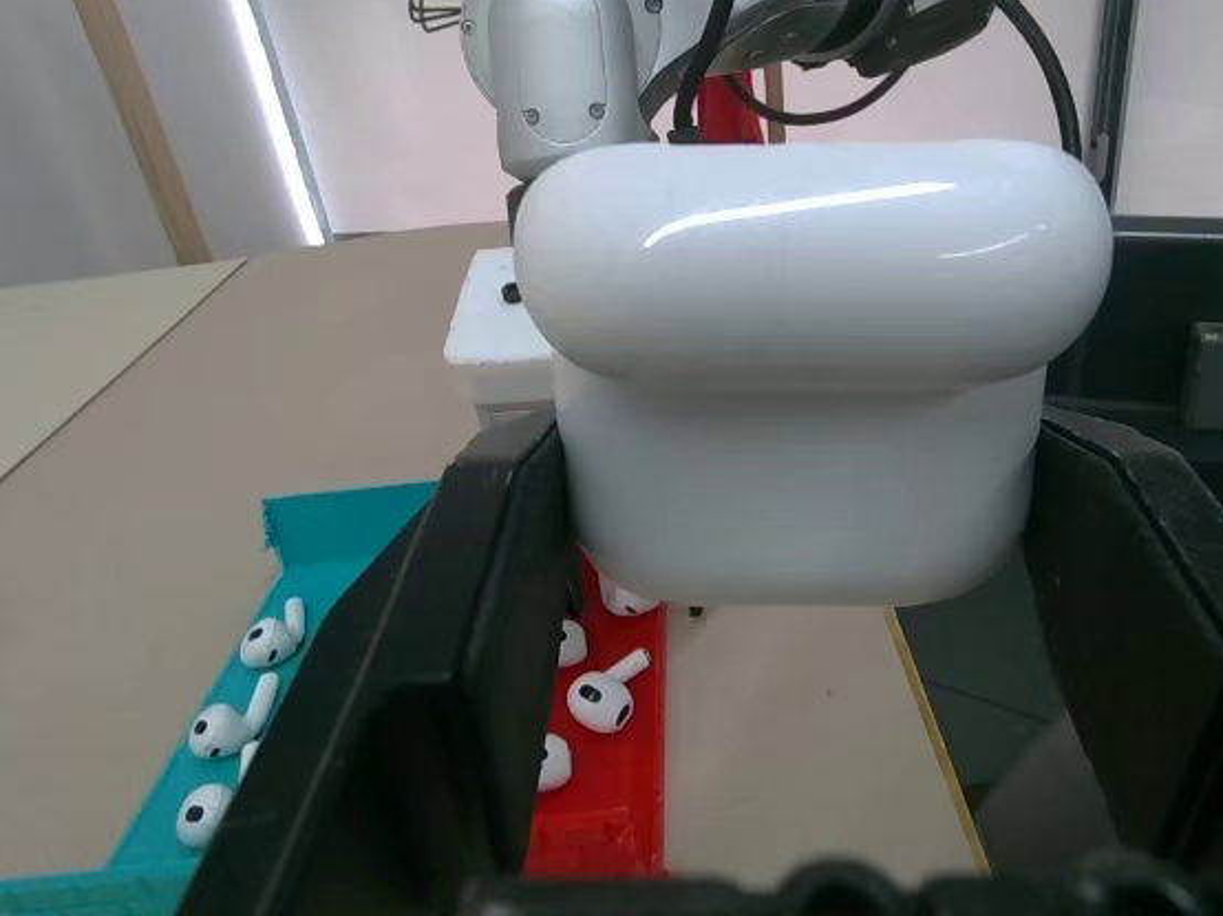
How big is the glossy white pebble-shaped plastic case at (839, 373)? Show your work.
Real span ≈ 4.6 cm
Edges: (556, 377), (1042, 371)
Apparent span = sqrt((1042 - 556)^2 + (377 - 371)^2) = 486 px
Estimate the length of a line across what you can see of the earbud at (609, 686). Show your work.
Real span ≈ 1.5 cm
Edges: (581, 677), (631, 694)
Apparent span = sqrt((631 - 581)^2 + (694 - 677)^2) = 53 px
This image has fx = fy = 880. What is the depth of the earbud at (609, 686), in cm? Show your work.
Depth = focal length * real span / apparent span = 880 * 1.5 / 53 = 24.9 cm
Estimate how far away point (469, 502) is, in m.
0.08
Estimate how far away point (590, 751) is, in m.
0.23
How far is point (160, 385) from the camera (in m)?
0.49
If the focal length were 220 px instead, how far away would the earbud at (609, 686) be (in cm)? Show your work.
Depth = focal length * real span / apparent span = 220 * 1.5 / 53 = 6.2 cm
